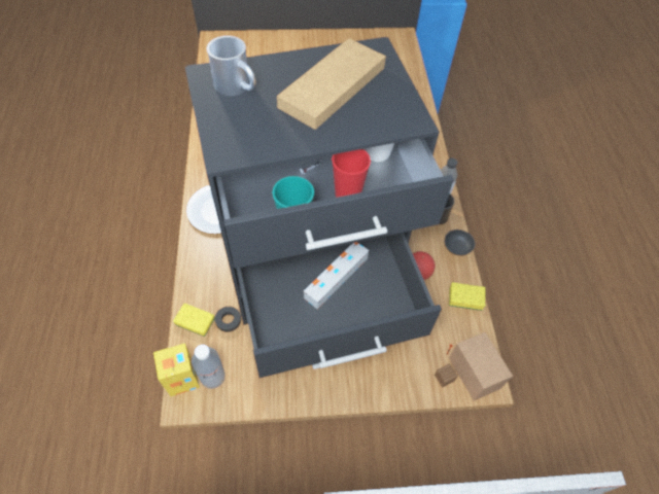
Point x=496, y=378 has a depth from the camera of 4.1 feet.
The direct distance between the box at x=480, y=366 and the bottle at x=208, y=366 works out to 2.1 feet.
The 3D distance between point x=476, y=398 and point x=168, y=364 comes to 2.4 feet.
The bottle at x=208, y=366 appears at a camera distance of 3.9 feet.
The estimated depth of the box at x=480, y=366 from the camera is 4.1 feet.
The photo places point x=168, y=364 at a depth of 3.9 feet.
